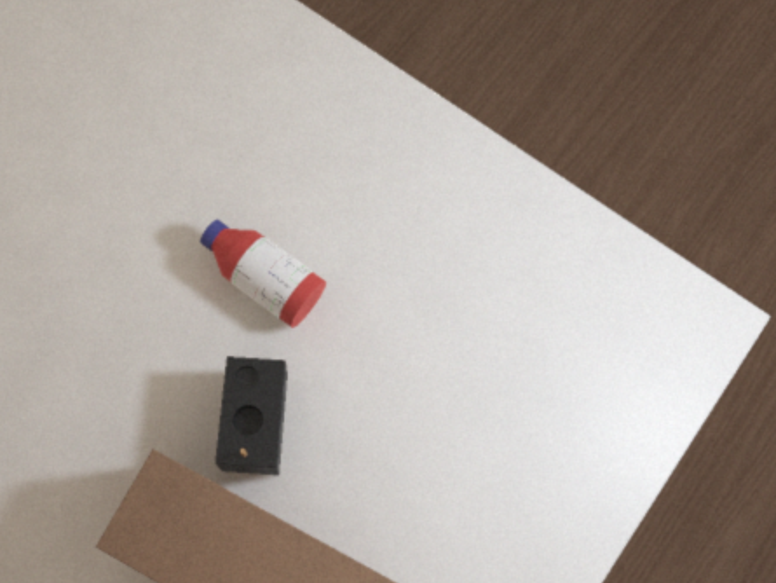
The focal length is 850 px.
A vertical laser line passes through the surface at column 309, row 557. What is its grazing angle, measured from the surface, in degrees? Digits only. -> 90
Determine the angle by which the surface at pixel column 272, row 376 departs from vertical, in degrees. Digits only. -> 90
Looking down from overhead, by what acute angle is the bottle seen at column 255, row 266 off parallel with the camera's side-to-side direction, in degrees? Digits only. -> 36
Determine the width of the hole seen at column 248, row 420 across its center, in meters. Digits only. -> 0.027
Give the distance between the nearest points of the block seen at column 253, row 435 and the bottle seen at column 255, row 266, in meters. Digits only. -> 0.041
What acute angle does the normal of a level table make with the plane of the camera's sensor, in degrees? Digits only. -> 71
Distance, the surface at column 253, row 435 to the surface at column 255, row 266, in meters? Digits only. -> 0.161
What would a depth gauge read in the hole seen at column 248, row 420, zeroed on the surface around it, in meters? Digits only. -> 0.015
